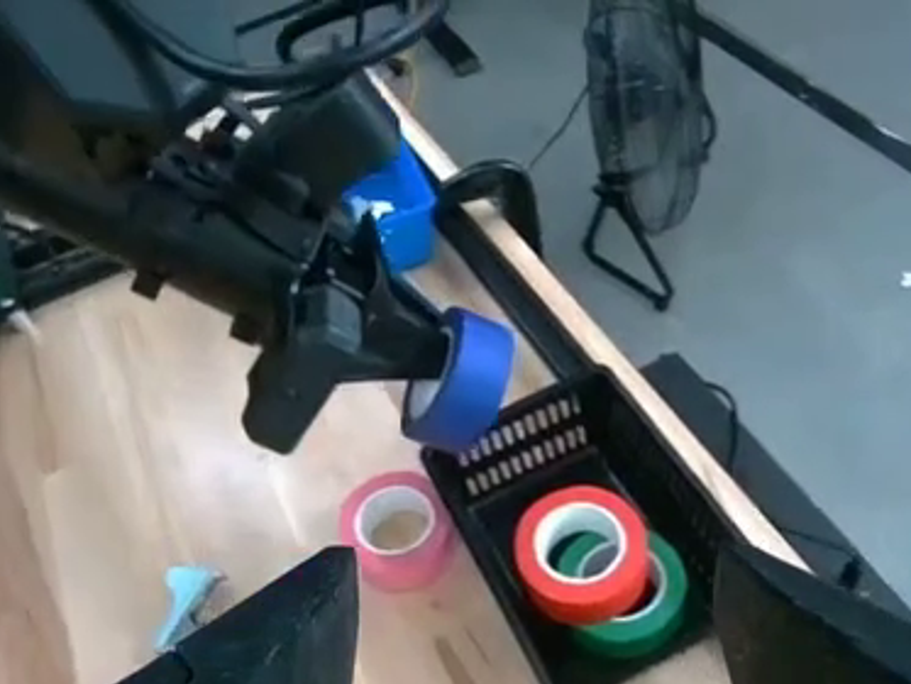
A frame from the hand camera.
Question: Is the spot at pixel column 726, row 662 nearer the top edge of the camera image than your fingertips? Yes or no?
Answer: no

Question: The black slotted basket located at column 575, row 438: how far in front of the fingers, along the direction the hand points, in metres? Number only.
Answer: 0.325

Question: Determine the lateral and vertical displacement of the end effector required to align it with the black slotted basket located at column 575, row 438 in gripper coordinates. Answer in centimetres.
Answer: right: 4.8, then down: 10.2

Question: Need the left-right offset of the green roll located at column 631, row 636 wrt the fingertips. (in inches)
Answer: right: 2.5

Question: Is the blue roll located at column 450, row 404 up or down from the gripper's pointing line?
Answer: down

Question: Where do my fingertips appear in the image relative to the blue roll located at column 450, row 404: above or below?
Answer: below

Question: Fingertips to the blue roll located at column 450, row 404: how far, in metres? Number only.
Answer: 0.220

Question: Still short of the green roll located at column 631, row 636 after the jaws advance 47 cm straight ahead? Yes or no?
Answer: no

